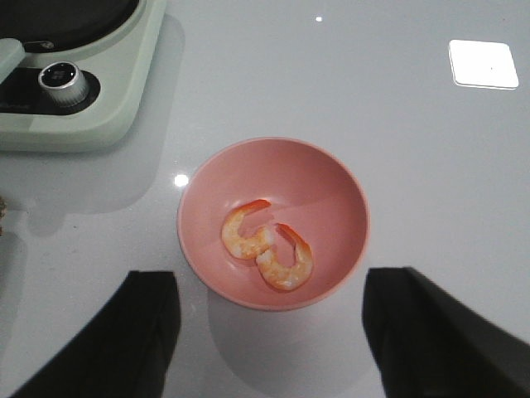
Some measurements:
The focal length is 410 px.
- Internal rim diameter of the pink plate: 12.7 centimetres
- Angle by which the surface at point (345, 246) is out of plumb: 28°
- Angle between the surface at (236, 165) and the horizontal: 64°
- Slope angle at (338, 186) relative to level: 63°
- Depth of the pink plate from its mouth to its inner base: 5.1 centimetres
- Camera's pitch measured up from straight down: 29°
